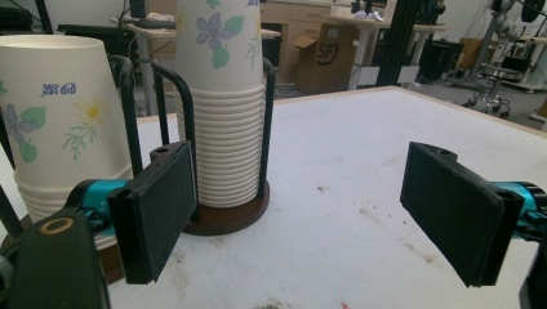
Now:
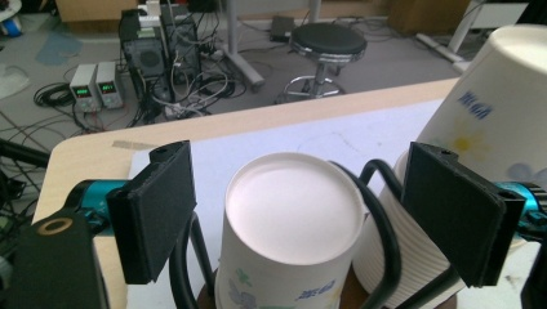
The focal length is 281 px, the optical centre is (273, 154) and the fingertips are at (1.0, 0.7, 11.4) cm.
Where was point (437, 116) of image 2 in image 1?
[172, 19]
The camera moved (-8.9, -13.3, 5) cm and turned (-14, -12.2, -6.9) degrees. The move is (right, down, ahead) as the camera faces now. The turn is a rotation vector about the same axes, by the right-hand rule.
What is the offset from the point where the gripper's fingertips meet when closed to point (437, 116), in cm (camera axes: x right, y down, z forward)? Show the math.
Same point in image 1: (172, 19)
Lens distortion: small
Corrected for the turn = (172, 19) rotated by (14, 12.2, 6.9) degrees = (248, -78)
Parallax in y = -78 − 116 = -194 px
Pixels from centre = -78 − 154 = -232 px
Depth = (focal length × move down − pixels from centre × move ahead) / parallax = (281 × (-13.3) − (-232) × 5) / (-194) = (-3737.3 − (-1160)) / (-194) = -2577.3 / (-194) = 13.3 cm
Right of the camera = (x − centre x) × depth / focal length = (437 − 273) × 13.3 / 281 = 7.8 cm
Down from the camera = (y − centre y) × depth / focal length = (116 − 154) × 13.3 / 281 = -1.8 cm
From the fingertips = (right, down, depth) − fingertips = (7.8, -1.8, 13.3) − (1.0, 0.7, 11.4) = (6.8, -2.5, 1.9) cm
Between the fingers? no
